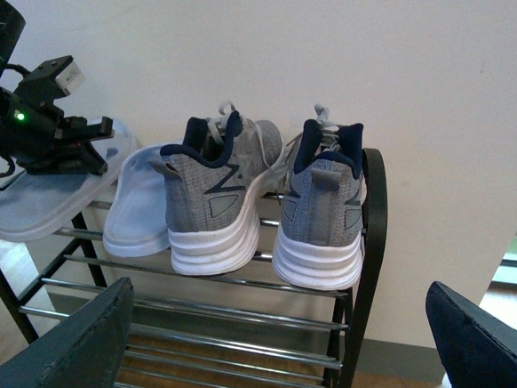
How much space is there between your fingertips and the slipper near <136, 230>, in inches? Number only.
13.0
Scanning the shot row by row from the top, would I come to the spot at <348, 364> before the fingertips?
no
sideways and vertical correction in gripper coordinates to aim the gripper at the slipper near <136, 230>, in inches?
left: 5.5, down: 5.9
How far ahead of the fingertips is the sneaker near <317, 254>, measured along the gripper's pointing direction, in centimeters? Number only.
17.2
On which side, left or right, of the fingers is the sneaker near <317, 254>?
right
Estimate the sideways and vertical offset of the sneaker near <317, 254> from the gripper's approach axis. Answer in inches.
right: 1.9, down: 4.6
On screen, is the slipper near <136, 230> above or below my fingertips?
above
